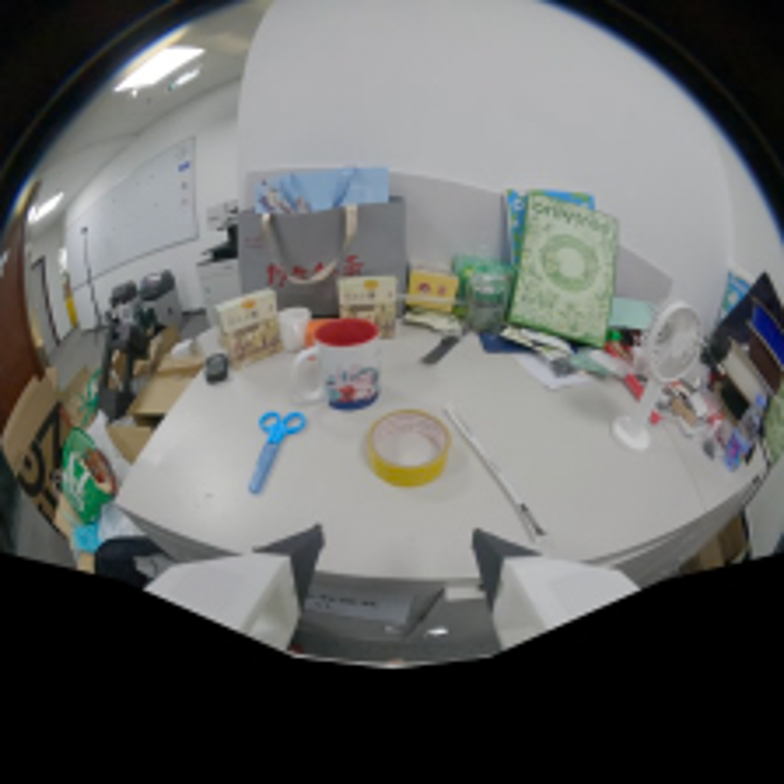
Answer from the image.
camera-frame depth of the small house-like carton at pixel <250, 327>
45.1 cm
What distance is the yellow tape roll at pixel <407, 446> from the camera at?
34.4 cm
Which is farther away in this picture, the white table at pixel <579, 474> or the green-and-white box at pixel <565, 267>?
the green-and-white box
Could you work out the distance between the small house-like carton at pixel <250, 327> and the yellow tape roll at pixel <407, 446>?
31.8 cm
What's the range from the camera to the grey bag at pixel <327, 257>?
49.0 cm
